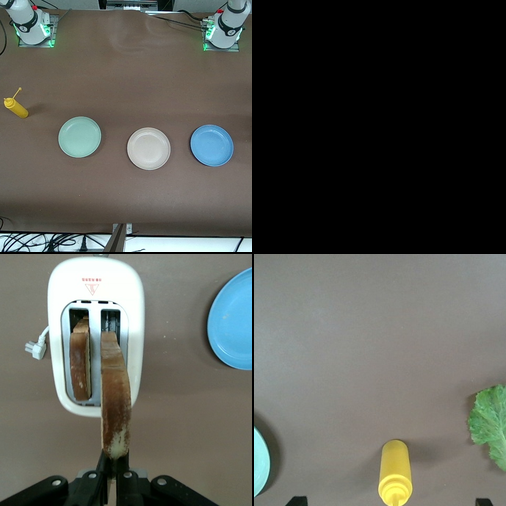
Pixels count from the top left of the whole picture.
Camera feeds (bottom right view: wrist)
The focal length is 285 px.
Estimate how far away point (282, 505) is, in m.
0.548
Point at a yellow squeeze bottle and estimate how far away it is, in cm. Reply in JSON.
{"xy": [395, 474], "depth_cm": 39.5}
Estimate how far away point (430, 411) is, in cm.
51.3
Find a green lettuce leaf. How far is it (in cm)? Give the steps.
Location: (499, 422)
Endpoints: (494, 460), (503, 385)
Size in pixels = sqrt((503 - 494)^2 + (460 - 385)^2) = 76 px
Physical size: about 14.1 cm
Depth = focal length * physical size / size in pixels = 285 * 14.1 / 76 = 52.9 cm
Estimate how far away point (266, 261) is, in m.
0.436
